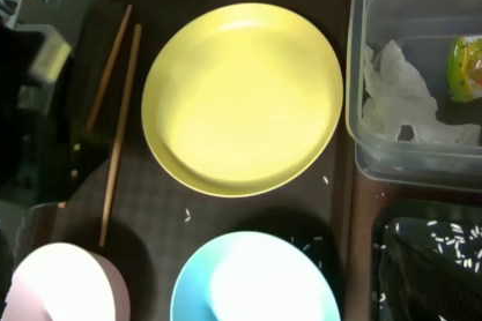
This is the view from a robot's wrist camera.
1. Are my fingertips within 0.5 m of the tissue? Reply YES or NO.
YES
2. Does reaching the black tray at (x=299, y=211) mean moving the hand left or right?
right
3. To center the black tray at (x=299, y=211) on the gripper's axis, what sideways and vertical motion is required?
0.088 m to the right, 0.121 m down
